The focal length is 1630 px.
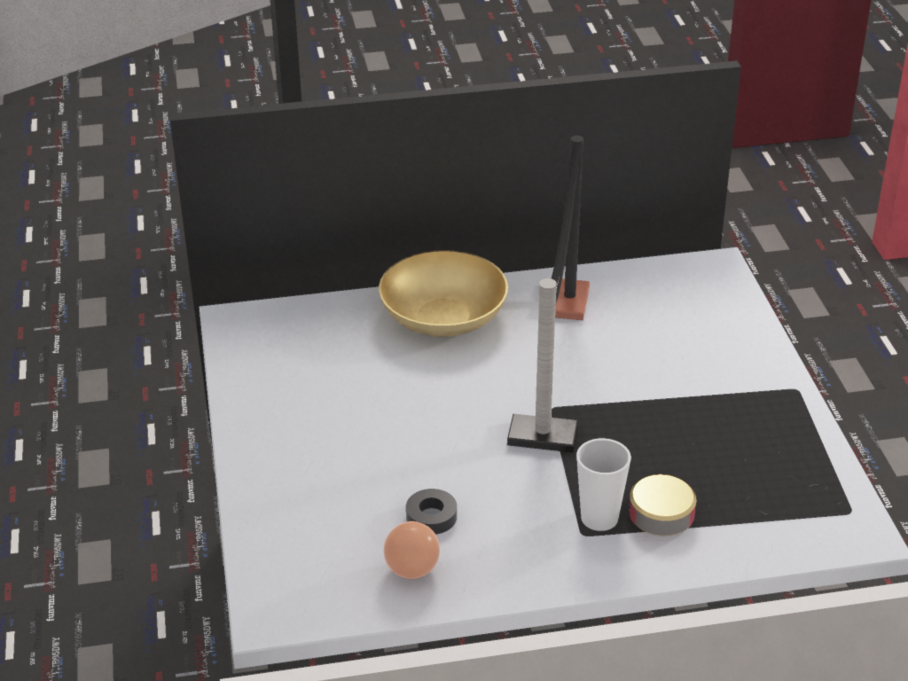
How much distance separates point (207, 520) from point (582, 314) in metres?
0.920

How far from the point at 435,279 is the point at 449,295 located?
1.36 inches

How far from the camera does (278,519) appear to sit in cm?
211.3

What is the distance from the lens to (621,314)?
96.86 inches

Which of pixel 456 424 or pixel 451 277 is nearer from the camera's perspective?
pixel 456 424

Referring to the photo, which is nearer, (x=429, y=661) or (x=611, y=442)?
(x=429, y=661)

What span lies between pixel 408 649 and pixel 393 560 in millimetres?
781

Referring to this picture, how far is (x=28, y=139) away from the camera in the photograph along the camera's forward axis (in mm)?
4069

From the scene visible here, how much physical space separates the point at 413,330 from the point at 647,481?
45.6 centimetres

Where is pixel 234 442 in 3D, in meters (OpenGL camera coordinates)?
(-0.301, -0.140, -2.232)

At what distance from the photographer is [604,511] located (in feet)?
6.772

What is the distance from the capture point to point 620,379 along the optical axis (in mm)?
2335

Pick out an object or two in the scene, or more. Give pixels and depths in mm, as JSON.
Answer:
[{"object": "cup", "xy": [601, 481], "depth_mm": 2027}]

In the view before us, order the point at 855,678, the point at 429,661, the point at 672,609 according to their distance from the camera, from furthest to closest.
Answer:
the point at 672,609
the point at 855,678
the point at 429,661

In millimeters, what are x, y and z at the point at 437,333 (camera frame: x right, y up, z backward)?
(-24, 10, -2369)

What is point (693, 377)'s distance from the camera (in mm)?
2339

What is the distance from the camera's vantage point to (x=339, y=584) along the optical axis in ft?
6.625

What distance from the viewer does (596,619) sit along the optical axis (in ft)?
9.129
